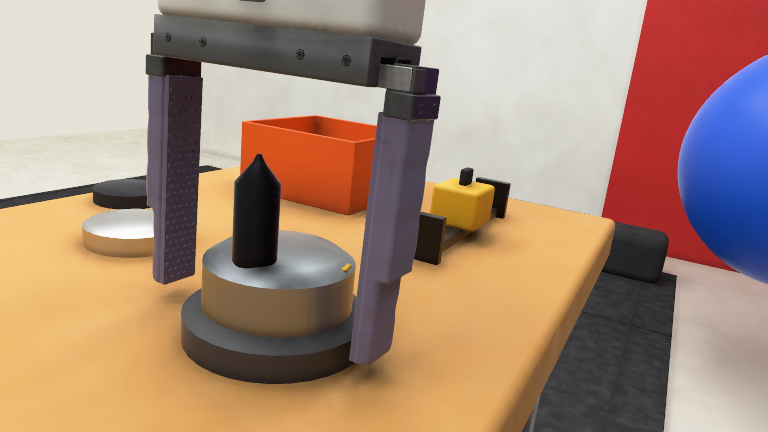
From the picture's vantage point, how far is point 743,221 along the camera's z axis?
1.622m

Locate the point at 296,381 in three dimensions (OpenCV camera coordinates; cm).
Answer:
(-4.2, 7.9, 27.7)

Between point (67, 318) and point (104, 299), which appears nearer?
point (67, 318)

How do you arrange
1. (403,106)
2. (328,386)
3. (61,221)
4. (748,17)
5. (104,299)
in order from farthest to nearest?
(748,17) → (61,221) → (104,299) → (328,386) → (403,106)

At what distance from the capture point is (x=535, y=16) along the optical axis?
3419 mm

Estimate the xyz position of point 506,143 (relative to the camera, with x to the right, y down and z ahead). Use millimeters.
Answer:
(766, -453, 3645)

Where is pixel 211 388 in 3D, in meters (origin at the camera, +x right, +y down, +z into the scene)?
(-0.079, 0.079, 0.266)

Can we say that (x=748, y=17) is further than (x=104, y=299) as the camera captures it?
Yes

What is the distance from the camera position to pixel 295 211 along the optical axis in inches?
21.96

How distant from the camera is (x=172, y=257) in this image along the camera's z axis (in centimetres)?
34.0

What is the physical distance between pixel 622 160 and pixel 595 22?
0.793m

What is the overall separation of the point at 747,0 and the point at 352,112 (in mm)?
2389

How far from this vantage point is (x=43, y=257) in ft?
1.277

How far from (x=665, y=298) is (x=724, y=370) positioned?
2.038 feet

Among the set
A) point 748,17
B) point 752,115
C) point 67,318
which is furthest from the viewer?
point 748,17

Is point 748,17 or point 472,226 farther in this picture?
point 748,17

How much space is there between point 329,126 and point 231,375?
47.0 centimetres

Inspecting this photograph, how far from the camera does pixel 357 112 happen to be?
4088mm

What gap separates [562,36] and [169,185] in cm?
341.2

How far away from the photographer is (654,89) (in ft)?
10.494

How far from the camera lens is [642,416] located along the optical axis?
5.596 feet

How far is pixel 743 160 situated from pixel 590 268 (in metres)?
1.362

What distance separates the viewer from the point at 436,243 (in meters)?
0.449
